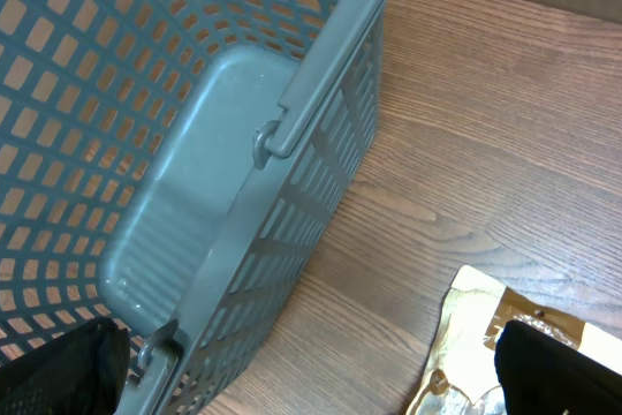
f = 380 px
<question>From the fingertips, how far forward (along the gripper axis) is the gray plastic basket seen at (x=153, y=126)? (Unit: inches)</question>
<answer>14.3 inches</answer>
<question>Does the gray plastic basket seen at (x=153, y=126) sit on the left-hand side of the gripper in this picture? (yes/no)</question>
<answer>Yes</answer>
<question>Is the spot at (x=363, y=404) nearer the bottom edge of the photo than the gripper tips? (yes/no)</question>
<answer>Yes</answer>
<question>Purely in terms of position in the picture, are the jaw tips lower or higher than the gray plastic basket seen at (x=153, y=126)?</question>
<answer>Lower</answer>
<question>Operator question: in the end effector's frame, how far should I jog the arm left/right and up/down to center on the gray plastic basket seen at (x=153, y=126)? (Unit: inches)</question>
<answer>6.9 inches to the left, 1.3 inches down</answer>
